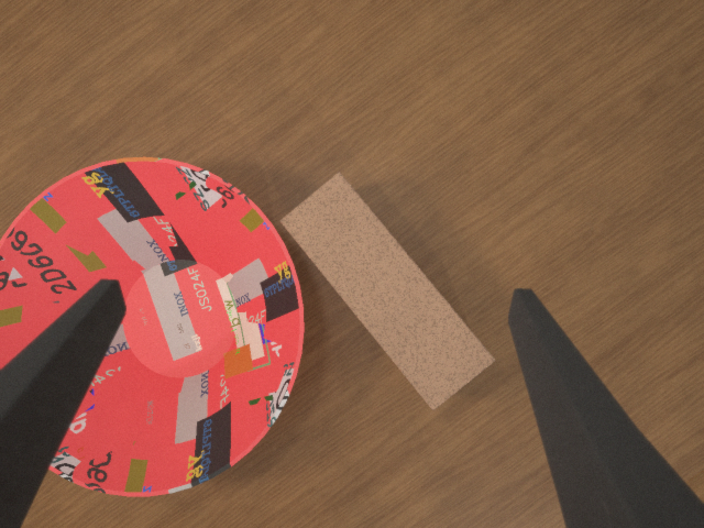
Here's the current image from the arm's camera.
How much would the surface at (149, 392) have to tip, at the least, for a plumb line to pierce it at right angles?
47 degrees
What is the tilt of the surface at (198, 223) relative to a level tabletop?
48 degrees
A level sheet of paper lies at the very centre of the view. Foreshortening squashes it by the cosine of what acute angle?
5 degrees
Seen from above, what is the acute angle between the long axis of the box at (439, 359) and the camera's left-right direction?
51 degrees
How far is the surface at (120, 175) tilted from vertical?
34 degrees
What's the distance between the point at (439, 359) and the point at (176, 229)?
22.5 cm
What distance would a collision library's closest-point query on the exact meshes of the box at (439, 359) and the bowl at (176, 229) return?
0.8 cm
